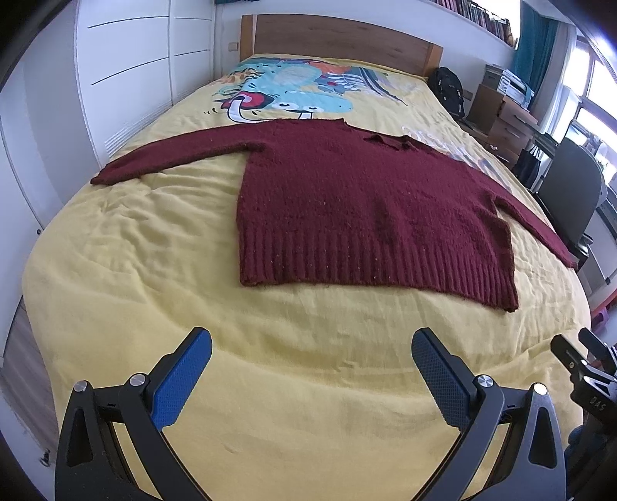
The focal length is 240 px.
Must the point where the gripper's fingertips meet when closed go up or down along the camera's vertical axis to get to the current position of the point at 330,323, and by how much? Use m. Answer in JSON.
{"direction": "down", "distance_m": 0.033}

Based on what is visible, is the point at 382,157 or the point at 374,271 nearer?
the point at 374,271

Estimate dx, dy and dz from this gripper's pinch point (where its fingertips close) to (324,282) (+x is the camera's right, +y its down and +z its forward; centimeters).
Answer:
(1.7, -0.8, 13.5)

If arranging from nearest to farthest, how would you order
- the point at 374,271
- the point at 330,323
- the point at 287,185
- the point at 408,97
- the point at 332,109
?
the point at 330,323
the point at 374,271
the point at 287,185
the point at 332,109
the point at 408,97

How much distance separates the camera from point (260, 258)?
0.869 ft

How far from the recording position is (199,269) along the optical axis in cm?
25.9

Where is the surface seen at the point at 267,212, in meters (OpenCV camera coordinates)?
(-0.057, -0.061, 0.306)

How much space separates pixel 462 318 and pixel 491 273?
10.7 centimetres

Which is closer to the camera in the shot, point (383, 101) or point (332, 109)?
point (332, 109)

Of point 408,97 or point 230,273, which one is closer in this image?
point 230,273

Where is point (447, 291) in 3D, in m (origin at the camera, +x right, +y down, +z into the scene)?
(0.178, 0.042, 0.266)

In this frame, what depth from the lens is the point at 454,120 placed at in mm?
1365

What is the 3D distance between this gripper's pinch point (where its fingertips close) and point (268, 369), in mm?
115

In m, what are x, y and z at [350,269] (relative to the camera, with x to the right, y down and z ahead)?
(0.048, 0.012, 0.274)

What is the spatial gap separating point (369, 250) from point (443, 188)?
0.257 m

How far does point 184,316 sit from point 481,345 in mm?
364

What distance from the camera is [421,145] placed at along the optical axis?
0.506 metres

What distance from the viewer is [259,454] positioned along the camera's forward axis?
145 millimetres

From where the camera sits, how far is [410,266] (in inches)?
11.01

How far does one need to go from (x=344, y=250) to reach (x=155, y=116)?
4.611ft

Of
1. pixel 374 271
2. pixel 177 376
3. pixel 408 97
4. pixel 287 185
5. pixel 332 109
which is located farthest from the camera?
pixel 408 97

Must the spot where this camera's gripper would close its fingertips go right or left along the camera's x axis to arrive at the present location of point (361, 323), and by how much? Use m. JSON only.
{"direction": "right", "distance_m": 0.056}

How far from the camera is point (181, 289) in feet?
0.795

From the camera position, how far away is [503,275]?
28.3 centimetres

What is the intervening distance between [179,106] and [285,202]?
0.792 meters

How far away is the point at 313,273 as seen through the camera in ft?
0.878

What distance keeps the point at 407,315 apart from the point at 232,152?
1.334ft
